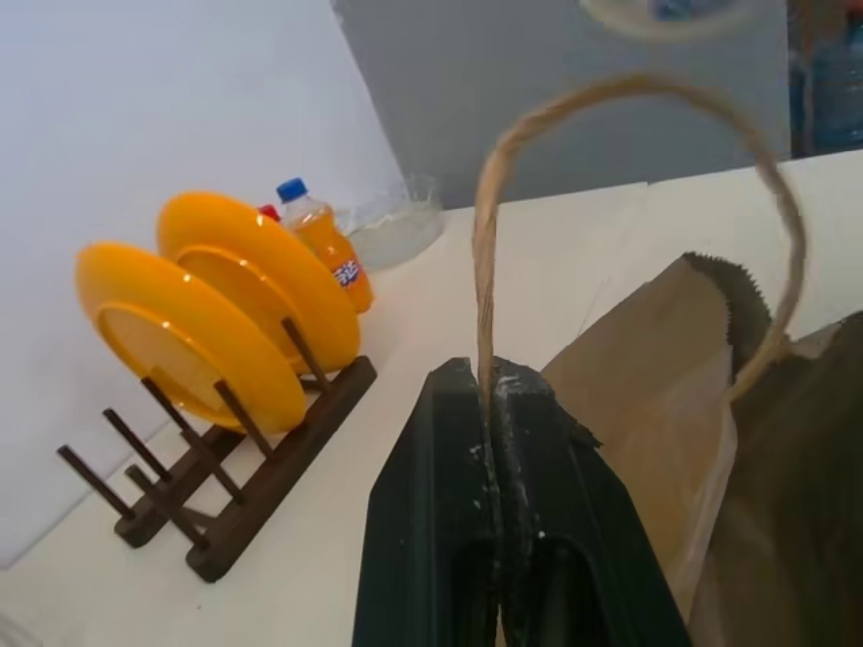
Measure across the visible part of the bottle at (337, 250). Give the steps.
True size ≈ 14.1 cm
Opposite edges: (282, 185), (371, 291)
Apparent size = √((371 − 282)² + (291 − 185)²) = 138 px
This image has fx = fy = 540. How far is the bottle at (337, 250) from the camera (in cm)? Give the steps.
Depth = focal length × true size / apparent size = 540 × 14.1 / 138 = 55.2 cm
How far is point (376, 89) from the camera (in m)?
0.76
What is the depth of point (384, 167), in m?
0.80
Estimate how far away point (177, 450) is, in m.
0.47
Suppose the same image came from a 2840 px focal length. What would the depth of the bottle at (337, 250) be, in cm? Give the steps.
Depth = focal length × true size / apparent size = 2840 × 14.1 / 138 = 290.2 cm
